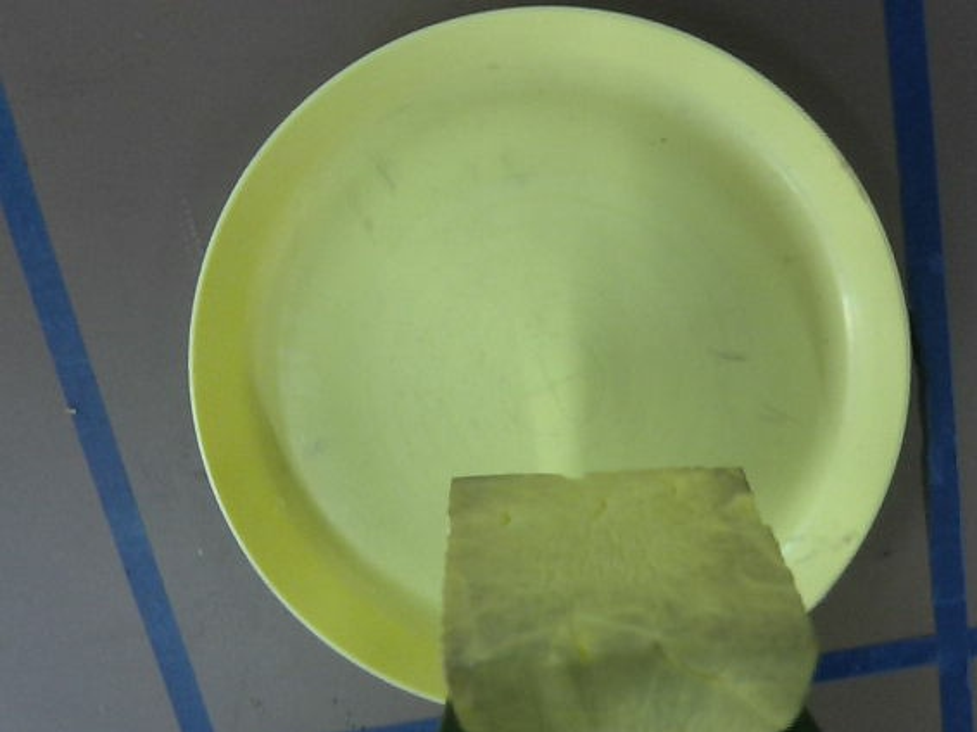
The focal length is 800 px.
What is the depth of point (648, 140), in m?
0.20
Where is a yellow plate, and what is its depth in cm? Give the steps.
Pixel: (546, 240)
Edge pixels: (195, 422), (888, 248)
Size in pixels = √((888 − 195)² + (422 − 248)²) = 715 px
True size ≈ 18.2 cm
Distance = focal length × true size / size in pixels = 800 × 18.2 / 715 = 20.4 cm
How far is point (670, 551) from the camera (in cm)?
14.1
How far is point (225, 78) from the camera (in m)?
0.20
